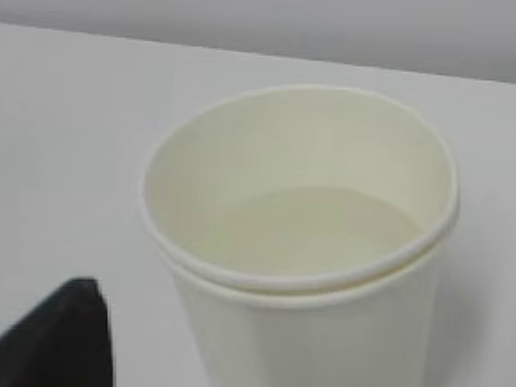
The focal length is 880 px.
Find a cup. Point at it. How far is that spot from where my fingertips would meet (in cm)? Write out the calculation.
Where the fingertips would meet: at (341, 327), depth ≈ 12.1 cm
Cup: at (300, 203), depth ≈ 24.5 cm
Forward = object depth − fingertip depth = 24.5 − 12.1 = 12.4 cm
Right of the fingertips ≈ -1.3 cm
Down from the fingertips ≈ -0.9 cm
Straight-line distance = √(forward² + right² + down²) = √(12.4² + (-1.3)² + (-0.9)²) = 12.5 cm
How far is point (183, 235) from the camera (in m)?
0.215
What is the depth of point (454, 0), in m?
0.396
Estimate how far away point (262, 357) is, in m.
0.191
